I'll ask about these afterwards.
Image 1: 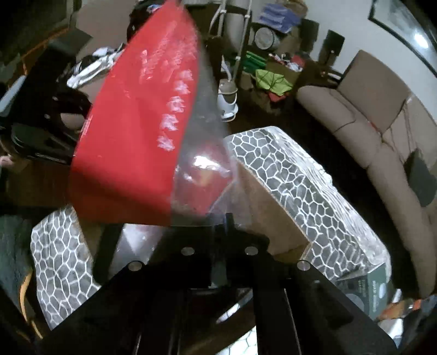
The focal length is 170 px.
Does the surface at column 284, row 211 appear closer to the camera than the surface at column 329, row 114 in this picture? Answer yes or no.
Yes.
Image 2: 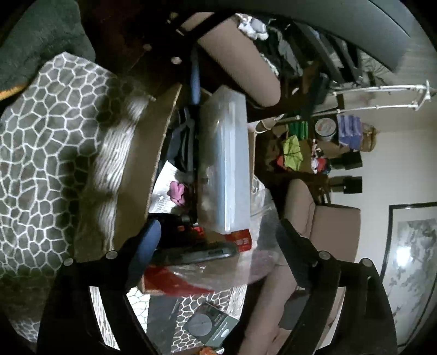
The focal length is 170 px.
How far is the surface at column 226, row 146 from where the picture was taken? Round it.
Estimated at 7 in.
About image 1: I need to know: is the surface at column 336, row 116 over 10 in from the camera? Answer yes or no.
Yes.
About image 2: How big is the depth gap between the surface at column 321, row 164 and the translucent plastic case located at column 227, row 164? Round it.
47 in more distance.
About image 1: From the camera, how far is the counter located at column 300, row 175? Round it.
15 in, roughly.
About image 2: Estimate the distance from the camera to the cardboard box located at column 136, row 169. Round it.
8 in.
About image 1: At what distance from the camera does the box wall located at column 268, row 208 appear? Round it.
Close to 7 in.
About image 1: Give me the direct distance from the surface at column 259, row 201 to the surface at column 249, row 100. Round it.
Just about 53 in.
